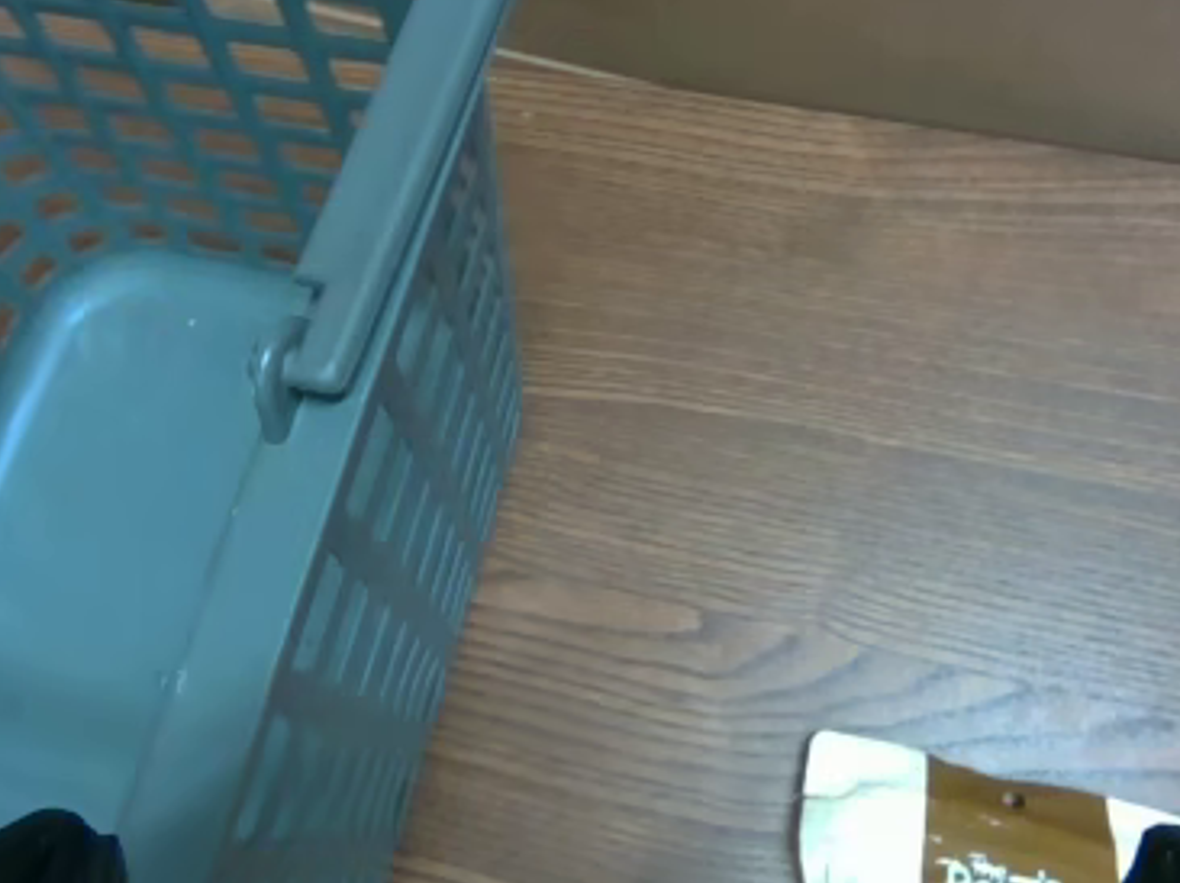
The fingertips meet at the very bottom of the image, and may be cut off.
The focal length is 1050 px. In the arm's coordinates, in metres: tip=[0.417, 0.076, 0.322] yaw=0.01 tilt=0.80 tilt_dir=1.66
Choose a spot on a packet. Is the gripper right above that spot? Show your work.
Packet: at (962, 862)
Where the gripper would land: (662, 877)
Error right in the image ~ 0.106 m
Error up in the image ~ 0.007 m
Image right, in the arm's axes = (cos(yaw), sin(yaw)) = (cos(0.01), sin(0.01)) = (1.000, 0.010)
Image up, in the arm's axes = (-sin(yaw), cos(yaw)) = (-0.010, 1.000)
Move = error right * image right + error up * image up = 0.106 * (1.000, 0.010) + 0.007 * (-0.010, 1.000) = (0.106, 0.008) m
Goal = tip + move = (0.417, 0.076) + (0.106, 0.008) = (0.523, 0.084) m
Distance to move = sqrt(0.106**2 + 0.008**2) = 0.106 m
Lined up (within 0.02 m)? 0.106 >= 0.02, so no
